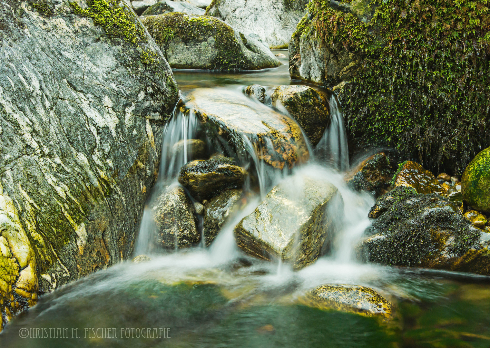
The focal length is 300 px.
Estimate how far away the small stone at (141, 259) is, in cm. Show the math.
Opposite edges: (131, 261), (150, 258)
Actual span: about 24.7 cm
Apparent span = sqrt((150 - 131)^2 + (261 - 258)^2) = 19 px
Distance = focal length * actual span / apparent span = 300 * 24.7 / 19 = 390.0 cm
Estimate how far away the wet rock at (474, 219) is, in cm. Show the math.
Opposite edges: (466, 211), (485, 226)
Actual span: about 31.0 cm
Apparent span = sqrt((485 - 466)^2 + (226 - 211)^2) = 24 px
Distance = focal length * actual span / apparent span = 300 * 31.0 / 24 = 387.5 cm
